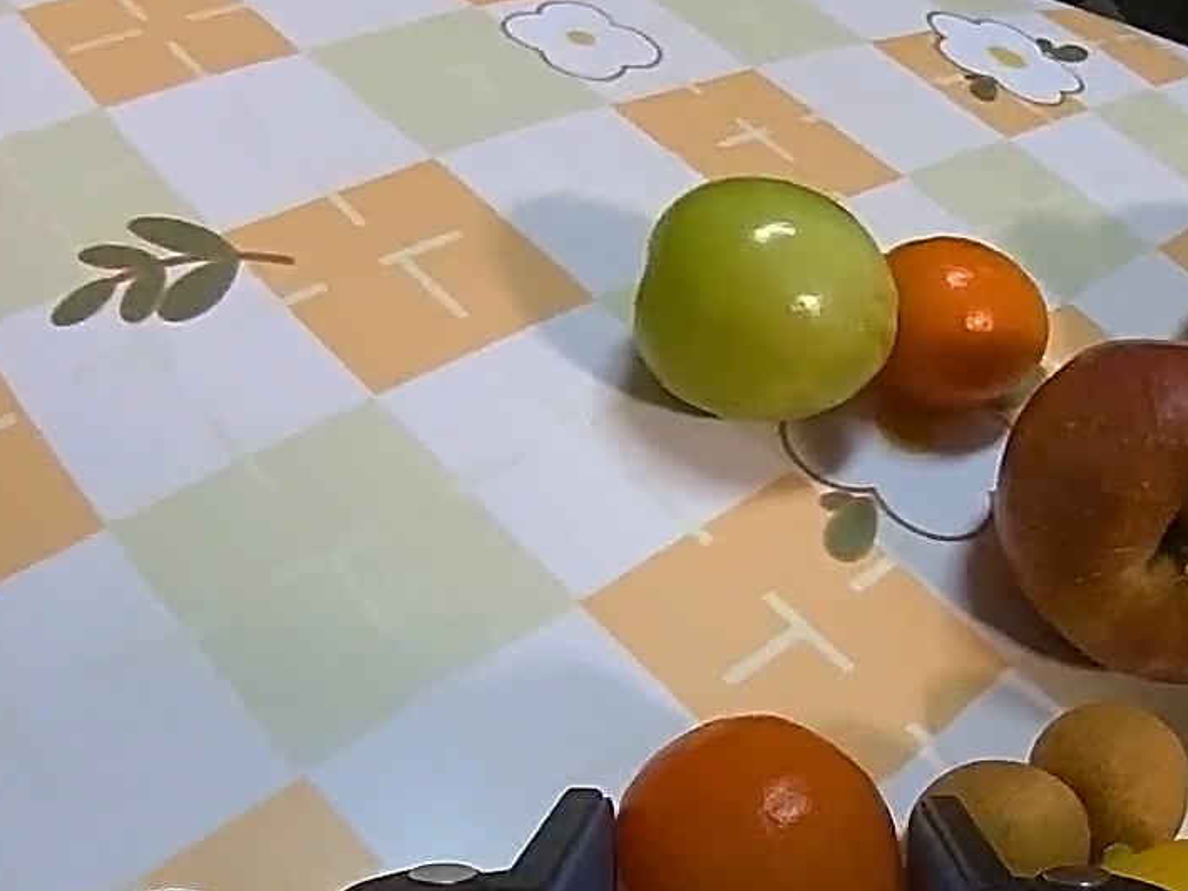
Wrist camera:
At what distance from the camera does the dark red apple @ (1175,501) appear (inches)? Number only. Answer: 7.9
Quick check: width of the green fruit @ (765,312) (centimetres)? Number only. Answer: 4.6
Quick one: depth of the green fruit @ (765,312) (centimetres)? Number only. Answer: 21.4
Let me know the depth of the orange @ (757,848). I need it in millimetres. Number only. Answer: 144
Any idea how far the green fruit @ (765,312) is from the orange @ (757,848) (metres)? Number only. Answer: 0.102
